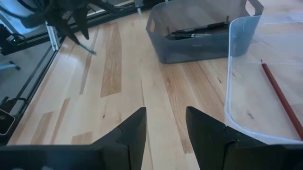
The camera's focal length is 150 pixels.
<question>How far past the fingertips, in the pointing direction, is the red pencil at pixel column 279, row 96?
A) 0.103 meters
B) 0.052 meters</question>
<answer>A) 0.103 meters</answer>
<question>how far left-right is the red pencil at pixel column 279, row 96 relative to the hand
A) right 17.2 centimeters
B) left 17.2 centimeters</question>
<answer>A) right 17.2 centimeters</answer>
